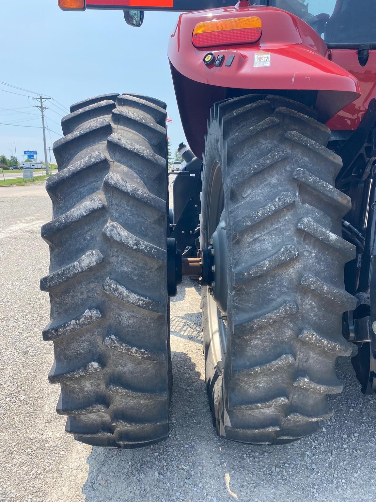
depth reading for the large rear tractor tire near 111,272:
2.1m
camera depth of the red tail light lens near 227,31:
2.2m
point-to-point distance the large rear tractor tire near 111,272–the tractor rear fender near 254,67:
1.1m
larger camera distance the spot at pixel 15,418 or the tractor rear fender near 254,67:
The spot at pixel 15,418
